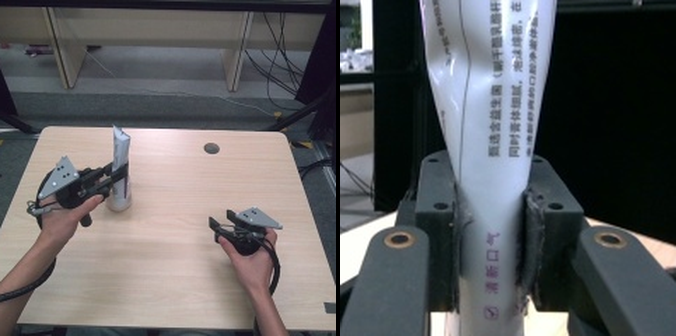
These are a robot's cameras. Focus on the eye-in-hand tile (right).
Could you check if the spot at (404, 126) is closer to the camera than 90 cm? no
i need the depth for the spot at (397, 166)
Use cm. I'd estimate 150.5 cm.
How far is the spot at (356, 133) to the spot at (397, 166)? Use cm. They're about 35.7 cm apart.
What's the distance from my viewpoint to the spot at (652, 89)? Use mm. The depth is 1079 mm.
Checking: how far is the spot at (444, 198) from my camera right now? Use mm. I'd estimate 82 mm.
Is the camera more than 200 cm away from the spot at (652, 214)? no
